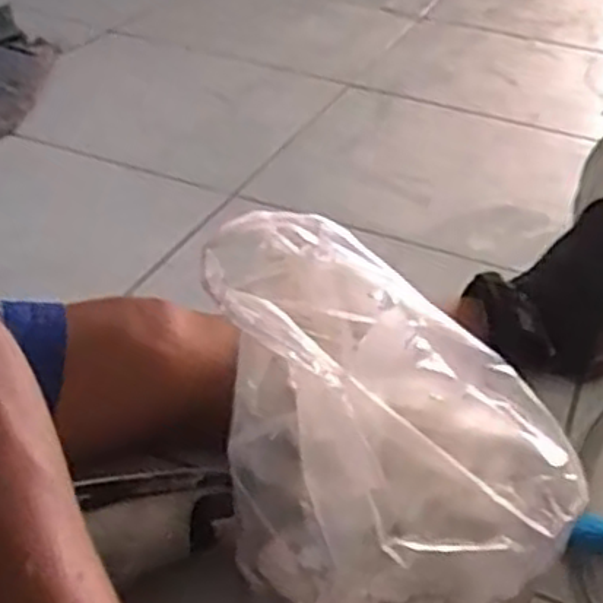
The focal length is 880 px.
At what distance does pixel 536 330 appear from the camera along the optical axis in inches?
29.23

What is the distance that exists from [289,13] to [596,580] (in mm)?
1253

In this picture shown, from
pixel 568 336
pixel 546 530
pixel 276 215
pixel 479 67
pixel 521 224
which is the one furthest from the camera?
pixel 479 67

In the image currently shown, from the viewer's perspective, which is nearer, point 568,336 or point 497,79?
point 568,336

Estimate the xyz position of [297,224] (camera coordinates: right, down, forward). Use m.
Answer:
(-0.003, -0.049, 0.566)

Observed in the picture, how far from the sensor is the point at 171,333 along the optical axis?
60.6cm

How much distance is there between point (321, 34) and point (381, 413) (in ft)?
3.89

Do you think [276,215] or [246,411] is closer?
[246,411]

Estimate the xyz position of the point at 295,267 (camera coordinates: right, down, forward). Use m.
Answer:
(-0.004, -0.020, 0.538)

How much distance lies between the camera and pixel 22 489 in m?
0.26

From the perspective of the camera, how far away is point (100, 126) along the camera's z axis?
1.14m

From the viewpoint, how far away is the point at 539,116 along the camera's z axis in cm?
129.1

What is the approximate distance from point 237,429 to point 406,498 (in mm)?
97

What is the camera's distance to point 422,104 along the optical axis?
1316mm

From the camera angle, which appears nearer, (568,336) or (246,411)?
(246,411)

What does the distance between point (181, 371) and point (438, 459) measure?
0.691 ft

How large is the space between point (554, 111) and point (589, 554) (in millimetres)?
869

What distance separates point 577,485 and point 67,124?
0.86m

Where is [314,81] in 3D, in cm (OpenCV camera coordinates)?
(1.8, -32.2, 131.7)

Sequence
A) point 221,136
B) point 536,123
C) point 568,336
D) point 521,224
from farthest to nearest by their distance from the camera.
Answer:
point 536,123
point 221,136
point 521,224
point 568,336

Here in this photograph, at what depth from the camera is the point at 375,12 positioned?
1.67 m

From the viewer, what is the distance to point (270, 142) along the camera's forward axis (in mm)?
1125

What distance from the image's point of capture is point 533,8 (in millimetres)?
1829
